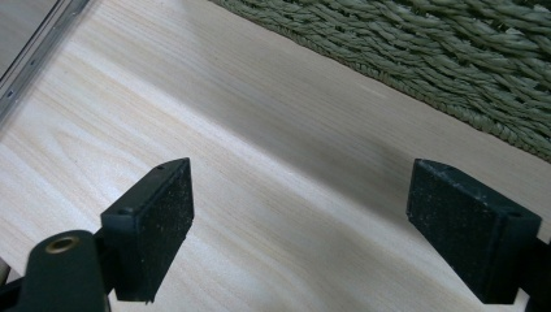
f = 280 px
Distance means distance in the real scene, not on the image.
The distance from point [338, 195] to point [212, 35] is 4.5 inches.
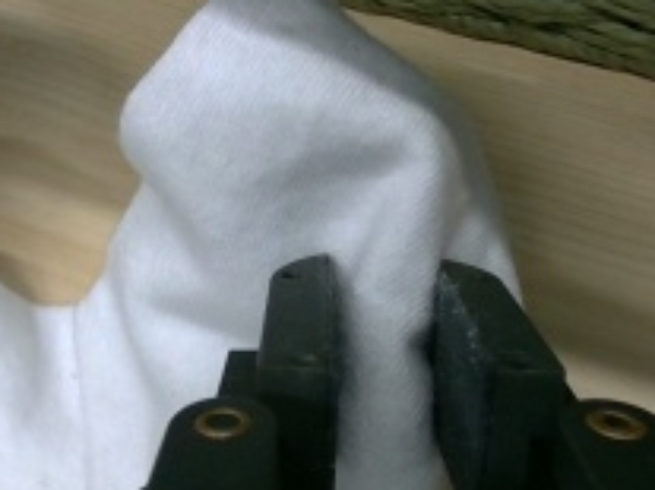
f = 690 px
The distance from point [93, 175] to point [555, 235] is 4.0 inches.
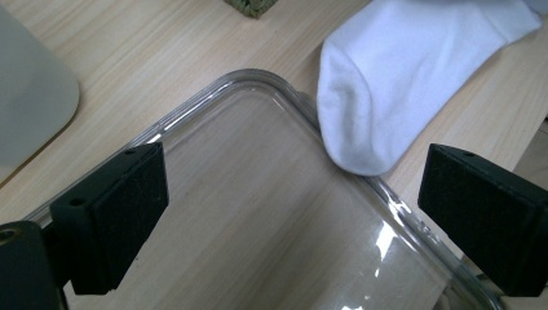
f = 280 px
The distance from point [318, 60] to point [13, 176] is 7.2 inches.
